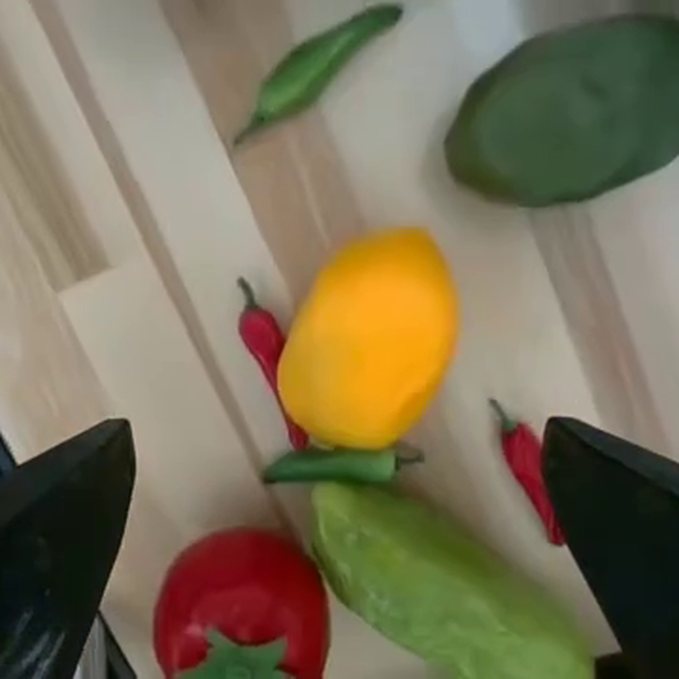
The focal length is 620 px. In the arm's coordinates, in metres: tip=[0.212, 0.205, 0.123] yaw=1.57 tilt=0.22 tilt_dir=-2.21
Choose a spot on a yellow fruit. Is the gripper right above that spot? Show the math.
Yellow fruit: pixel (368, 340)
Where the gripper would land: (366, 344)
Gap right in the image ≈ 0.001 m
Gap up in the image ≈ 0.001 m
Image right, in the arm's axes = (cos(yaw), sin(yaw)) = (cos(1.57), sin(1.57)) = (0.001, 1.000)
Image up, in the arm's axes = (-sin(yaw), cos(yaw)) = (-1.000, 0.001)
Move = gap right × image right + gap up × image up = 0.001 × (0.001, 1.000) + 0.001 × (-1.000, 0.001) = (-0.001, 0.001) m
Target = tip + move = (0.212, 0.205) + (-0.001, 0.001) = (0.211, 0.206) m
Distance to move = √((-0.001)² + 0.001²) = 0.001 m
Lined up (within 0.02 m)? 0.001 < 0.02, so yes
